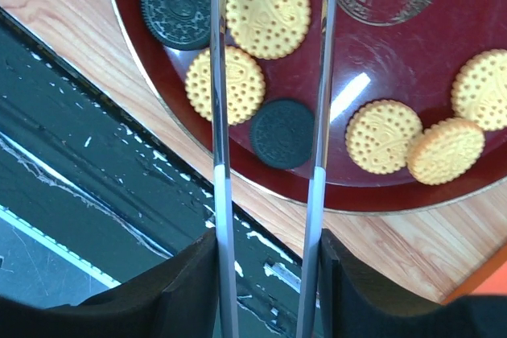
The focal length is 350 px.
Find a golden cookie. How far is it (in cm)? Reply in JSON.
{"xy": [494, 84], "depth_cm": 20.8}
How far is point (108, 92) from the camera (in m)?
0.229
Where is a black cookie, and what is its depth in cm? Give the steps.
Pixel: (281, 126)
Edge pixels: (278, 168), (284, 99)
Size in pixels = √((284 - 278)² + (168 - 99)²) = 69 px
True size ≈ 4.5 cm
Depth = focal length · true size / size in pixels = 350 · 4.5 / 69 = 22.8 cm
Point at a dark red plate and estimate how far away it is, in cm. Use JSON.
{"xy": [399, 60], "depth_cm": 21.3}
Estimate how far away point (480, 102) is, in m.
0.212
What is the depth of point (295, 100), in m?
0.217
